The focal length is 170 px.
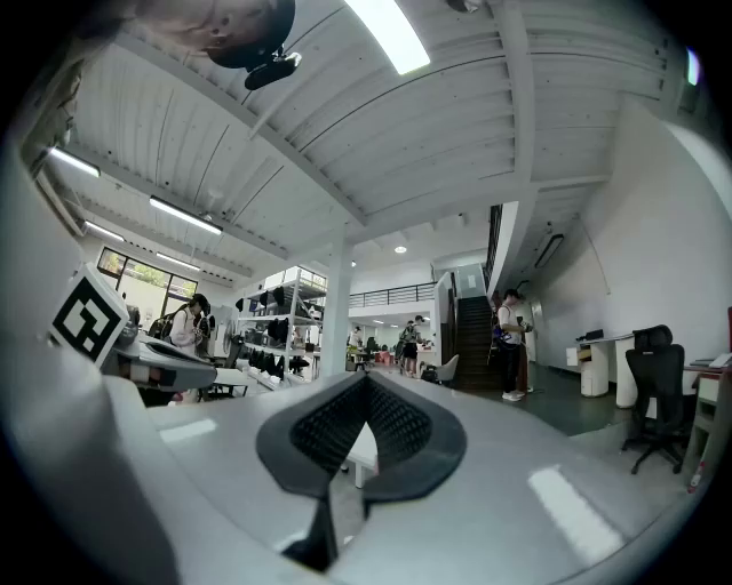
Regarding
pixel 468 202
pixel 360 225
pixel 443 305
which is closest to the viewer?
pixel 468 202

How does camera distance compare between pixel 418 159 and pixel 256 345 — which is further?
pixel 256 345

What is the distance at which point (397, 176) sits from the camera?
166.6 centimetres

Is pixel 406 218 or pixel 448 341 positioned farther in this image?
pixel 448 341

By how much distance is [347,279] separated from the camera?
2328 mm

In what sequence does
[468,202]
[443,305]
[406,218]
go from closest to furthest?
1. [468,202]
2. [406,218]
3. [443,305]

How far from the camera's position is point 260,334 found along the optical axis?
2.33 meters

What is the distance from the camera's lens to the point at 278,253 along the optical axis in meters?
3.13

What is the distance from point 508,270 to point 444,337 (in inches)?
82.88

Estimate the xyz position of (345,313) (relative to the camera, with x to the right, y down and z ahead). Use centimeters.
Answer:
(-32.9, 34.0, 221.4)

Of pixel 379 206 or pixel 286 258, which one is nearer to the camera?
pixel 379 206

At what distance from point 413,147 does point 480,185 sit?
0.84 m

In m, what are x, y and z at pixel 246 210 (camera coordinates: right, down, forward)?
(-1.860, -1.150, 2.109)

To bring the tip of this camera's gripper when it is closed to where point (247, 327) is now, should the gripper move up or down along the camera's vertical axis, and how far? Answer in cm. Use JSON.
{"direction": "down", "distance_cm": 66.7}

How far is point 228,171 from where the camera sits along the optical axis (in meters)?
1.44

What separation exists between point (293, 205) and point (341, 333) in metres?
1.83

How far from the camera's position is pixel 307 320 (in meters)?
2.00

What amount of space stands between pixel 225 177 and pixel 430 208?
8.220 feet

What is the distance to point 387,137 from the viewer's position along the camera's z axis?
1.25 m

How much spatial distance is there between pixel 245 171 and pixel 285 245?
65.47 inches

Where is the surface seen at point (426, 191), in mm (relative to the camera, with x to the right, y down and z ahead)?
(647, -1140, 1826)

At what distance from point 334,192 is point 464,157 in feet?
4.70

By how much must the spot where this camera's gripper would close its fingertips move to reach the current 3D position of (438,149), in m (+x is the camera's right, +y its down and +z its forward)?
(0.644, -1.367, 1.197)

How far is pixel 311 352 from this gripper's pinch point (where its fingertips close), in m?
2.36

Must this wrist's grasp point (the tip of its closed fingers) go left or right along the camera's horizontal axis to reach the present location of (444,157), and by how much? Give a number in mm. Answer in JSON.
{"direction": "right", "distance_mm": 726}

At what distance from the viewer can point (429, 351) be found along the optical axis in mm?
3494

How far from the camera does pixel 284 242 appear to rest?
3.00 metres
